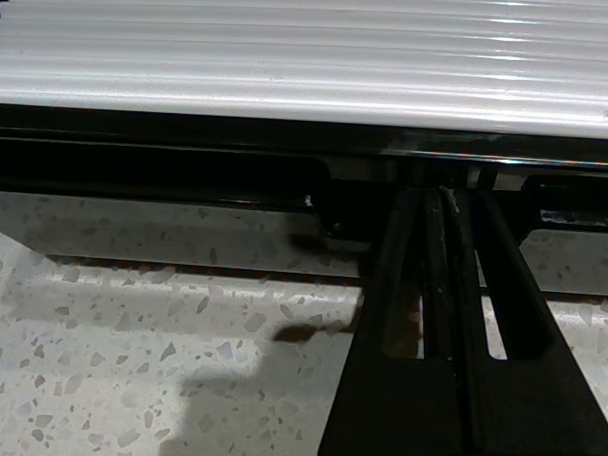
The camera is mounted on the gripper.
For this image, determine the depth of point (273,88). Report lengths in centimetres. Estimated at 11.5 cm.
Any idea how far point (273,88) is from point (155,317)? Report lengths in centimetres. Approximately 8.3 cm.
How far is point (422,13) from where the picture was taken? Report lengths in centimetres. Approximately 11.7 cm.
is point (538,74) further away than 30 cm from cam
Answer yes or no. no
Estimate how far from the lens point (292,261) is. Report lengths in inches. Roughly 5.7 in from the viewpoint.
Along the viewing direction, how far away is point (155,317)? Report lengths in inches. 6.6 in, roughly.
